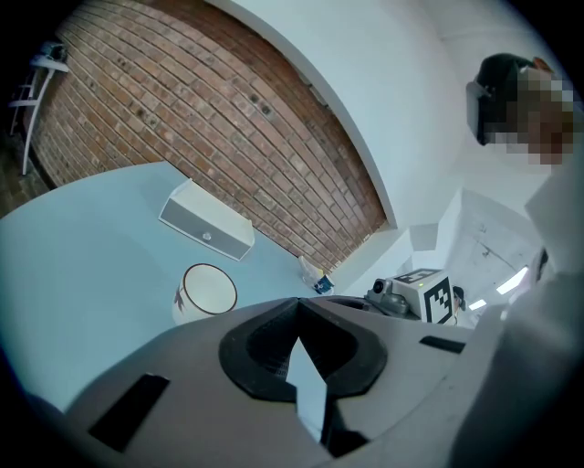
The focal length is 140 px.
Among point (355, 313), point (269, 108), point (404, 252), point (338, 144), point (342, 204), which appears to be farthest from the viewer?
point (404, 252)

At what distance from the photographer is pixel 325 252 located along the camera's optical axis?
3.031ft

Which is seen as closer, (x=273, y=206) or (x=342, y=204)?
(x=273, y=206)

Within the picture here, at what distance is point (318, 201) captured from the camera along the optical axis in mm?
727

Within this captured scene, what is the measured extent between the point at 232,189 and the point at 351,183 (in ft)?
2.075

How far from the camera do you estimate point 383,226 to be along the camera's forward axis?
37.84 inches

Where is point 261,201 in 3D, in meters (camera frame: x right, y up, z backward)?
(-0.156, 0.149, -0.635)

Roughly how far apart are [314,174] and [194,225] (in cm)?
56.3

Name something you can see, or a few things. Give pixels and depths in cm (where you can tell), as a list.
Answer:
- white box [207, 222]: 29.3 cm
- cup [205, 293]

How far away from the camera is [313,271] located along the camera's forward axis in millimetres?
818

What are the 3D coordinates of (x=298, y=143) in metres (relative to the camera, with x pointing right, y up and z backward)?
(0.020, 0.404, -0.556)

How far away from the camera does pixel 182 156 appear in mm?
433

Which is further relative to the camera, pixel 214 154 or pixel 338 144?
pixel 338 144

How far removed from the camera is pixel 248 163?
0.538 m

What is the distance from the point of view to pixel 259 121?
0.467 meters

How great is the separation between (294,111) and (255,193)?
1.320 feet

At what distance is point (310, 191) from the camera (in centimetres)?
68.6

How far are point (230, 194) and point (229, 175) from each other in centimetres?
8.1
